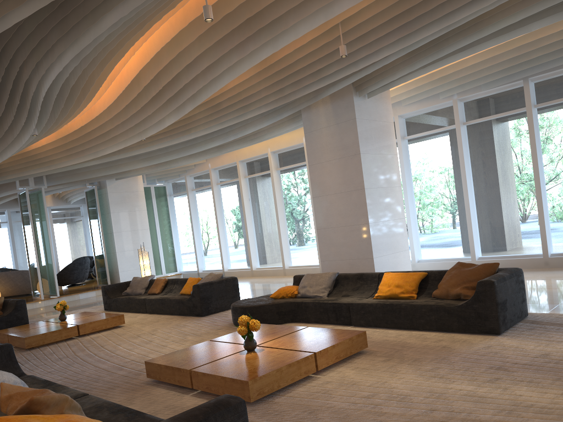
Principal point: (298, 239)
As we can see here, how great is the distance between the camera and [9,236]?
65.4 feet

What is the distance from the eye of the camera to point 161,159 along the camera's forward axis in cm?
1298

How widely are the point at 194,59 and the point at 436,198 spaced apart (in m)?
6.07

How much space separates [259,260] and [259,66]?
25.4 ft

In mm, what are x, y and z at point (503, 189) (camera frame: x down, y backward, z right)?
(-985, -9629, 4048)

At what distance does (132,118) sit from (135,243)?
7.21 meters

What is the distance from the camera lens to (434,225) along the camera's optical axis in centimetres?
1071

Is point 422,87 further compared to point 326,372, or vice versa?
point 422,87

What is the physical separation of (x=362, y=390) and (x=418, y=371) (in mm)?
604

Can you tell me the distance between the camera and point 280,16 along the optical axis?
5487 mm

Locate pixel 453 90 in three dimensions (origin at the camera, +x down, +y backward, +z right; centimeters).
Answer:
(-297, -976, 310)

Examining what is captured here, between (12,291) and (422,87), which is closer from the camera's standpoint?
(422,87)

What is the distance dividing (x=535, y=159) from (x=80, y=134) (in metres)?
9.08

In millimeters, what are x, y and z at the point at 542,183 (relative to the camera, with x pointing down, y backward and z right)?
(-1025, -9029, 4518)

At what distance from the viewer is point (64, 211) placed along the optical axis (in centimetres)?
2164

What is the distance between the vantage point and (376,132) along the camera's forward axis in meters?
9.05

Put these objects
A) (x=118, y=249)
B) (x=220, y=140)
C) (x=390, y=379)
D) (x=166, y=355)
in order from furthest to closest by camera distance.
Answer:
1. (x=118, y=249)
2. (x=220, y=140)
3. (x=166, y=355)
4. (x=390, y=379)

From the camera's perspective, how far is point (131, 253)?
1559cm

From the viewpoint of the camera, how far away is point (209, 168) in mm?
15518

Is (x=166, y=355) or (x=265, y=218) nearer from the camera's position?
(x=166, y=355)

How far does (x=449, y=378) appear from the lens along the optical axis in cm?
392

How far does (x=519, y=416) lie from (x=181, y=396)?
275 centimetres

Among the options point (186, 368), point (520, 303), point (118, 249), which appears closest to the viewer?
point (186, 368)
